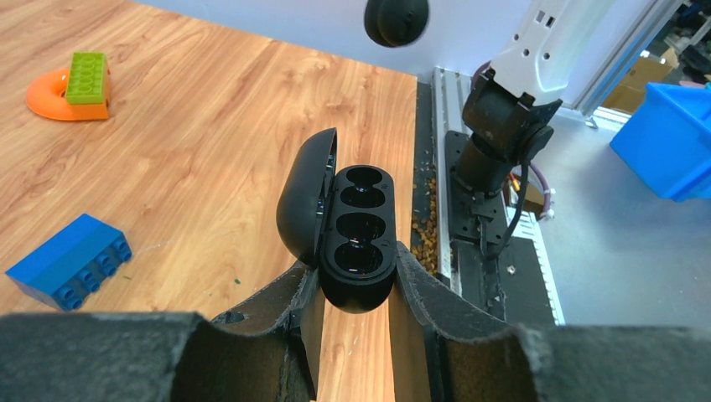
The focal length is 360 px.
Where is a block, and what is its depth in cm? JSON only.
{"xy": [60, 274], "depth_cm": 25.8}
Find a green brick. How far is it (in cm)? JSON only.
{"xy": [87, 70], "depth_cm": 41.3}
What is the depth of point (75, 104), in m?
0.385
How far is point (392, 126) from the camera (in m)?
0.527
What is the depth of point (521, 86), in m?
0.339
